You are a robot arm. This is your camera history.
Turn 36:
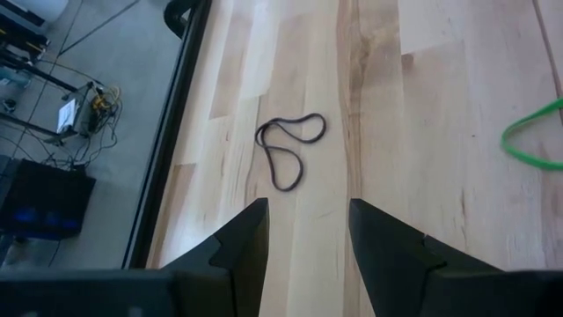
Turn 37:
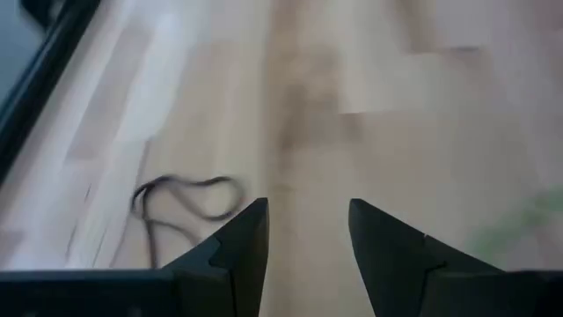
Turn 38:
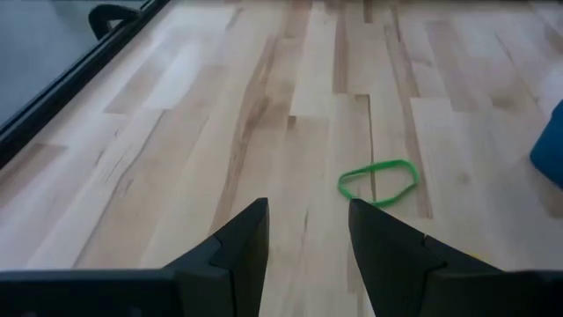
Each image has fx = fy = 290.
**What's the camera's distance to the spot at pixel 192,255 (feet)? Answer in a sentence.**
Along the camera's viewing axis, the spot at pixel 192,255 is 0.2 ft out.

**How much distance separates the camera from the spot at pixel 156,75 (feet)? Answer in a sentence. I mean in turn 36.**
The estimated depth of the spot at pixel 156,75 from the camera is 8.0 ft.

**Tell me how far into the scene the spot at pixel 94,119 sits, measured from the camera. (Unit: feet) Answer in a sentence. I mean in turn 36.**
The z-distance from the camera to the spot at pixel 94,119 is 9.0 ft.

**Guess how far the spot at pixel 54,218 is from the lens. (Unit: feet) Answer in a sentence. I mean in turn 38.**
Looking through the camera, the spot at pixel 54,218 is about 0.8 ft away.

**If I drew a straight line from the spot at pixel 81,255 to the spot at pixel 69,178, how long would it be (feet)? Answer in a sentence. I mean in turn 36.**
The straight-line distance between the spot at pixel 81,255 and the spot at pixel 69,178 is 2.0 ft.

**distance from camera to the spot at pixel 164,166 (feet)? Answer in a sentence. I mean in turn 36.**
The distance between the lens and the spot at pixel 164,166 is 1.1 ft.

